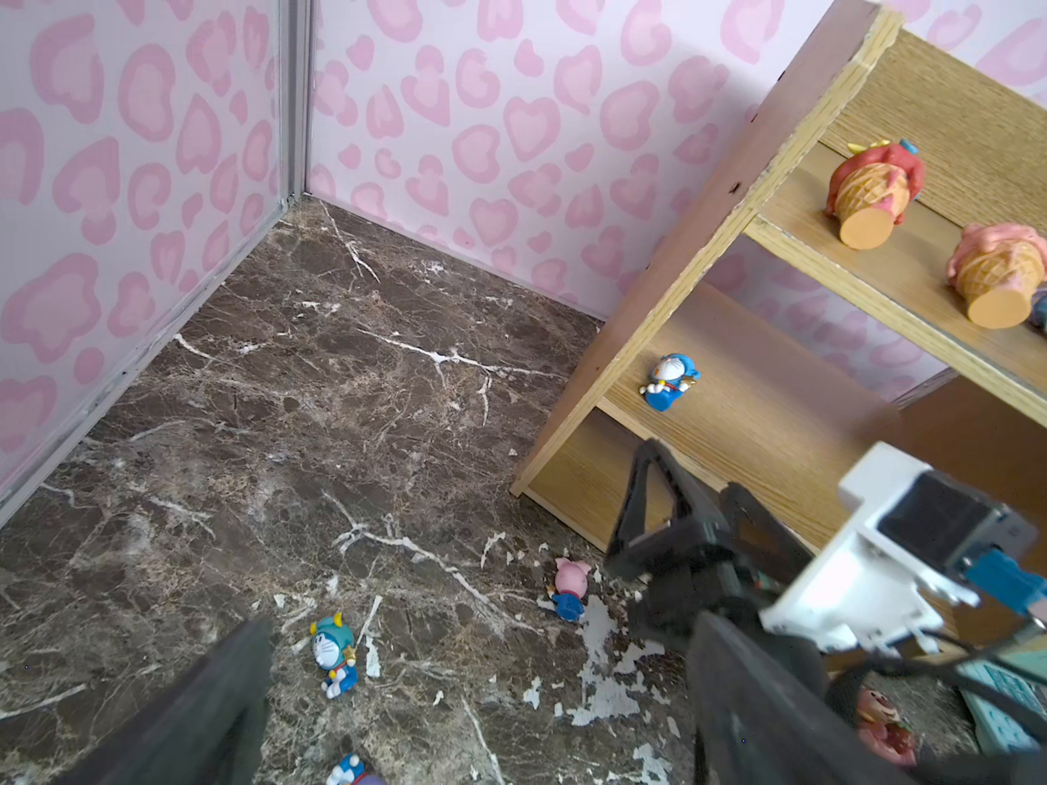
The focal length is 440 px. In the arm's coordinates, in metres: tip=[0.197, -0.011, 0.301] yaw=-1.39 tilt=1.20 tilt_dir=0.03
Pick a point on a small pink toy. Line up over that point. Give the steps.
Small pink toy: at (572, 570)
Going straight down, the gripper lands at: (327, 744)
Error right in the image ≈ 0.193 m
Error up in the image ≈ 0.124 m
Image right, in the arm's axes = (cos(yaw), sin(yaw)) = (cos(-1.39), sin(-1.39)) = (0.180, -0.984)
Image up, in the arm's axes = (-sin(yaw), cos(yaw)) = (0.984, 0.180)
Move = error right * image right + error up * image up = 0.193 * (0.180, -0.984) + 0.124 * (0.984, 0.180) = (0.157, -0.168) m
Goal = tip + move = (0.197, -0.011) + (0.157, -0.168) = (0.354, -0.179) m
Length of the move = sqrt(0.157^2 + (-0.168)^2) = 0.230 m
Lined up already (within 0.02 m)? 0.230 >= 0.02, so no
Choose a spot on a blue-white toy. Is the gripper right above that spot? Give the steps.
Blue-white toy: at (673, 374)
Going straight down, the gripper lands at: (327, 744)
Error right in the image ≈ 0.194 m
Error up in the image ≈ 0.210 m
Image right, in the arm's axes = (cos(yaw), sin(yaw)) = (cos(-1.39), sin(-1.39)) = (0.180, -0.984)
Image up, in the arm's axes = (-sin(yaw), cos(yaw)) = (0.984, 0.180)
Move = error right * image right + error up * image up = 0.194 * (0.180, -0.984) + 0.210 * (0.984, 0.180) = (0.242, -0.153) m
Goal = tip + move = (0.197, -0.011) + (0.242, -0.153) = (0.439, -0.164) m
Length of the move = sqrt(0.242^2 + (-0.153)^2) = 0.286 m
Lined up (within 0.02 m)? 0.286 >= 0.02, so no
